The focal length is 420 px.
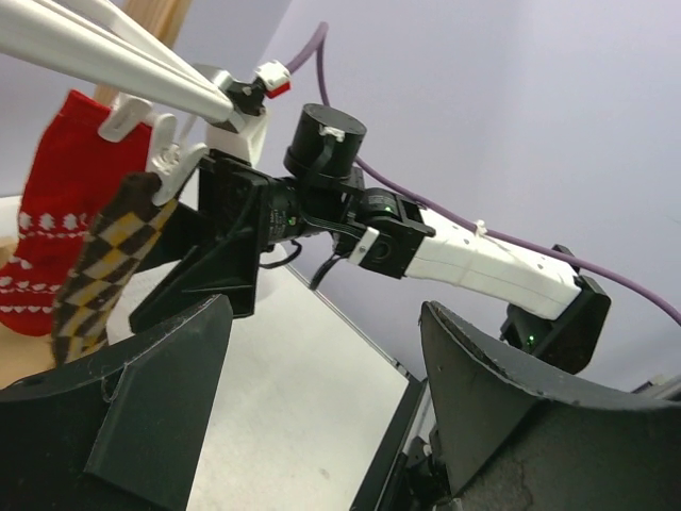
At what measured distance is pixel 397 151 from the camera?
33.46 inches

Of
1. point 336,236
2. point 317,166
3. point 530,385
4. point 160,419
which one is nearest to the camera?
point 530,385

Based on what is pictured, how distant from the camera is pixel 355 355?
86.1cm

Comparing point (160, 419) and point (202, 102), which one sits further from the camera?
point (202, 102)

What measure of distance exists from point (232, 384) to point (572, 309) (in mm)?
474

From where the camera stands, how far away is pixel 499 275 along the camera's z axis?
0.407 metres

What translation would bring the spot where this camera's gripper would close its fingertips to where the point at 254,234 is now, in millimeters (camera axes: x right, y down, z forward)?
(-52, -34, 134)

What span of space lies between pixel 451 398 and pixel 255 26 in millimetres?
881

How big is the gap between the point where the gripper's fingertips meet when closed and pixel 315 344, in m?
0.680

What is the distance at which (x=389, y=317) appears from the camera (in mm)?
964

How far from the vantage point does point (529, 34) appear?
27.86 inches

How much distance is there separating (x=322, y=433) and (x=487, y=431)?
634 mm

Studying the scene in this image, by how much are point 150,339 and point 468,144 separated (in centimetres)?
79.0

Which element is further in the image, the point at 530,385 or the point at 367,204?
the point at 367,204

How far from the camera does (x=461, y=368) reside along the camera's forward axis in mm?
100

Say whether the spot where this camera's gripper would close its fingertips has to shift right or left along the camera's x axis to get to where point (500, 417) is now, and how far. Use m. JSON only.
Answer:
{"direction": "right", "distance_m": 0.034}

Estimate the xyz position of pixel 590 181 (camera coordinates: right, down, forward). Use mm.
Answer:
(445, -139, 733)

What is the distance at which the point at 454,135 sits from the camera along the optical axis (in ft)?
2.621

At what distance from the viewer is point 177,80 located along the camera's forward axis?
202mm

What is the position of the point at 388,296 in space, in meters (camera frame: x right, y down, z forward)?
(0.115, 0.082, 0.950)

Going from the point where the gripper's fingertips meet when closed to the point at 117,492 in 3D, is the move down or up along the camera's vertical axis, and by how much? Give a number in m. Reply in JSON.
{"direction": "down", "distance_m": 0.027}

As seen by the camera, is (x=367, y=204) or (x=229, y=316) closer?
(x=229, y=316)

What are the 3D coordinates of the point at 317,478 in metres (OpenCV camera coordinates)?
(-0.030, 0.316, 0.602)

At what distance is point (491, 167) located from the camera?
790 millimetres

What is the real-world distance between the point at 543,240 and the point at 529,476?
80.8cm

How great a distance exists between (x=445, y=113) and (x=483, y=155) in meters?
0.109

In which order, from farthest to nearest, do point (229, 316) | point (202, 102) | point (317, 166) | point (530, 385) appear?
point (317, 166), point (202, 102), point (229, 316), point (530, 385)
